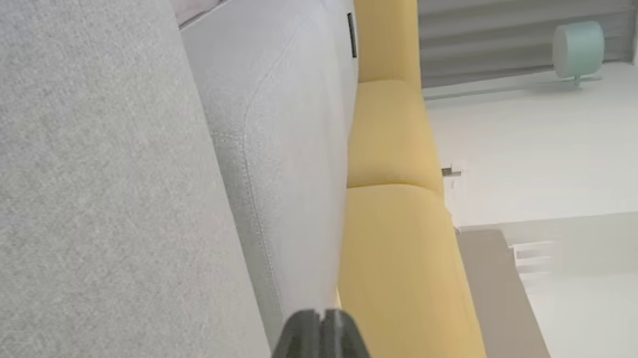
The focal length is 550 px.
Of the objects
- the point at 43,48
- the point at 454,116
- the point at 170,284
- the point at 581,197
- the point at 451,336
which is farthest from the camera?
the point at 454,116

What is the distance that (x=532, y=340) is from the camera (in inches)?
58.44

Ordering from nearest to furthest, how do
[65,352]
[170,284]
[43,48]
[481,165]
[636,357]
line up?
[65,352], [43,48], [170,284], [636,357], [481,165]

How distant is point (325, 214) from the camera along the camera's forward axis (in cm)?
101.0

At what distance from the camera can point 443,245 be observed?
1.479m

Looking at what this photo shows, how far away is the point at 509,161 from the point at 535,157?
12.3 centimetres

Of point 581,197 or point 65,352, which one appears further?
point 581,197

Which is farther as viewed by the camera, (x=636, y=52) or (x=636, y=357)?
(x=636, y=52)

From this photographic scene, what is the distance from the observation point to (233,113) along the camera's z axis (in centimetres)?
68.5

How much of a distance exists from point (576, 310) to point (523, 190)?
1.827ft

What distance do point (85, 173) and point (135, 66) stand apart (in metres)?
0.087

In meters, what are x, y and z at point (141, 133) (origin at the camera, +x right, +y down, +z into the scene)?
(-0.090, -0.022, 0.285)

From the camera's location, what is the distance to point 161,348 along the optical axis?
26.3cm

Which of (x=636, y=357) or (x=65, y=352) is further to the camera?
(x=636, y=357)

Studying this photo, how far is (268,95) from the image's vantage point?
78.3cm

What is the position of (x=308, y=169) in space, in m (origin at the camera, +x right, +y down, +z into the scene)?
(-0.017, -0.013, 0.894)

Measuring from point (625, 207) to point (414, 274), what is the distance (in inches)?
46.98

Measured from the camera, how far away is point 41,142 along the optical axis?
202mm

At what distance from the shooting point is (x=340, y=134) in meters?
1.415

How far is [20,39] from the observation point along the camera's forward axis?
20.3cm

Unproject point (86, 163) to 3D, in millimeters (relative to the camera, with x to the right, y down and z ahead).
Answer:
(-95, -6, 229)

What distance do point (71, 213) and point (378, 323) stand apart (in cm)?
102.5

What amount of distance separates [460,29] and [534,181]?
1682 millimetres
